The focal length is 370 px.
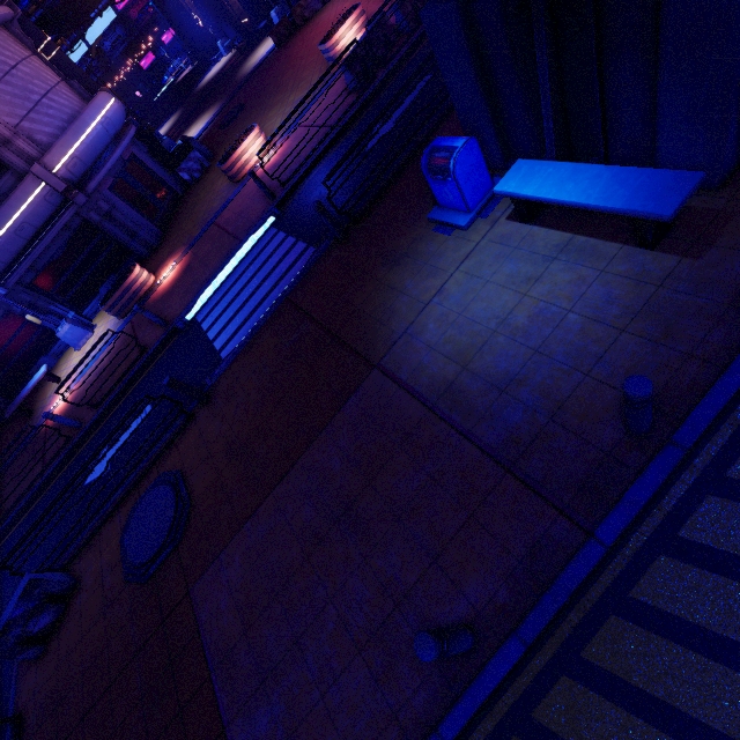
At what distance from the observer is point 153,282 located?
1502 cm

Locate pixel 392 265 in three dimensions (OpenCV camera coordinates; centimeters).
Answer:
(45, -210, 743)

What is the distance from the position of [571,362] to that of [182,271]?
13.8 m

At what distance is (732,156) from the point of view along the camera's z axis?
4.45 metres

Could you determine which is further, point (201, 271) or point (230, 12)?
point (230, 12)

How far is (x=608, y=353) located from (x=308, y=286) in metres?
6.36

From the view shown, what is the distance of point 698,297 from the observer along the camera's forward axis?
422cm

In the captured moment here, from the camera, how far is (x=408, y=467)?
519 cm

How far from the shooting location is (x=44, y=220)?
47.2 ft

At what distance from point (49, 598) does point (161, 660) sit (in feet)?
13.1

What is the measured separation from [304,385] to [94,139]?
15.1 m

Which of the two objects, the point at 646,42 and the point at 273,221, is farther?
the point at 273,221

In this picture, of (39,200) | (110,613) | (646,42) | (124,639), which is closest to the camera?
(646,42)

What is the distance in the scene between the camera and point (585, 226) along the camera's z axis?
5.46 meters

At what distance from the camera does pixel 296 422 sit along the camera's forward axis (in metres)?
6.82

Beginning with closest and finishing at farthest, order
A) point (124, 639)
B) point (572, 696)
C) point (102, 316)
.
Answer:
point (572, 696), point (124, 639), point (102, 316)

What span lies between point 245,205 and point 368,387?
1063 cm

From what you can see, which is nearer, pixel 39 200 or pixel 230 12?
pixel 39 200

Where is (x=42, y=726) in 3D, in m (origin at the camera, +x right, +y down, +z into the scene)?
(-5.96, 6.48, 6.72)

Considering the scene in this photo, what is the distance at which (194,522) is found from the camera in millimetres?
7062

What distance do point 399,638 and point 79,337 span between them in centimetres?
1813

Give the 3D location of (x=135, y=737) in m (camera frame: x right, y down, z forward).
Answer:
(-3.51, 5.51, 5.55)

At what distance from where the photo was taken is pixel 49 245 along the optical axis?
15.5 m
